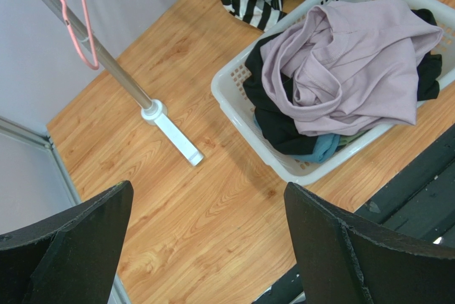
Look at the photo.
Question: In image coordinates, must the white basket @ [296, 171] move up or down to reach the lilac garment @ [351, 52]?
Answer: Up.

Question: To line up with the white basket @ [296, 171], should the gripper sidestep left or right?
Answer: Right.

Question: Should the lilac garment @ [351, 52] go left or right if it is to be horizontally centred in this photo?
Answer: Left.

Question: Would the gripper's fingertips be past the white basket @ [296, 171] after a 7cm push forward? (yes/no)
Answer: No.

